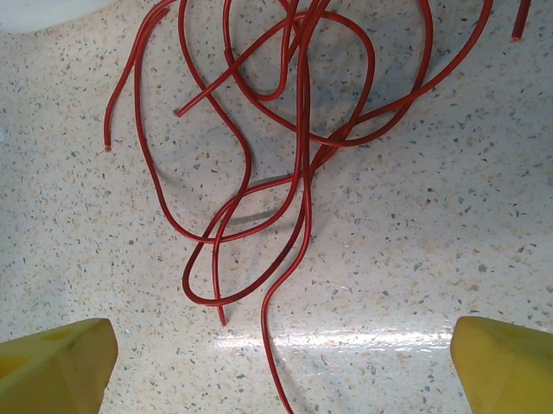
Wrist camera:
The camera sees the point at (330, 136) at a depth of 17.0 cm.
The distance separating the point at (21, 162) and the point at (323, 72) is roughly 22.8 cm.
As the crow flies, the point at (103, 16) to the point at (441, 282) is 25.3 cm.
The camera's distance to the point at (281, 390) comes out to 19.0 cm.
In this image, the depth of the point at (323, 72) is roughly 17.3 cm.
